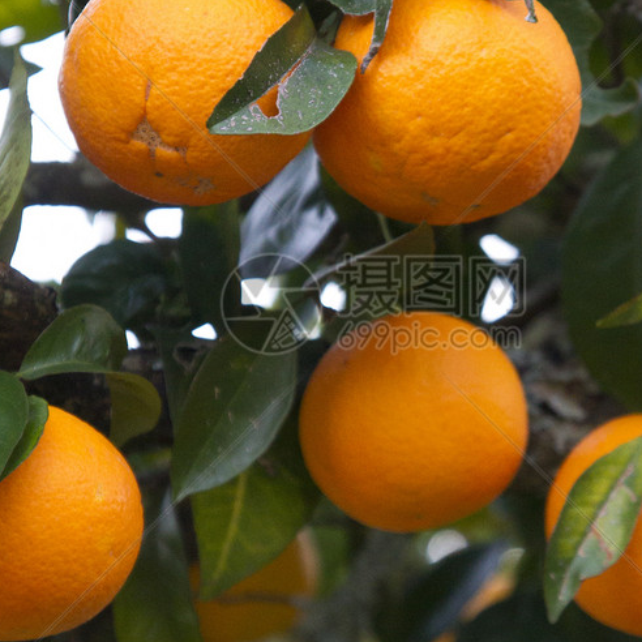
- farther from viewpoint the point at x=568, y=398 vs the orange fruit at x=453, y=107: The point at x=568, y=398.
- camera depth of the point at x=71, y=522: 48cm.
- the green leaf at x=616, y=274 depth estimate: 63cm.
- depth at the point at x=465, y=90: 47cm.
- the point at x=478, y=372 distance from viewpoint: 54cm.
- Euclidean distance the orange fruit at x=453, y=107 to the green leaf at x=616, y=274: 17cm.
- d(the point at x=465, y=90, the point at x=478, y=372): 10cm.
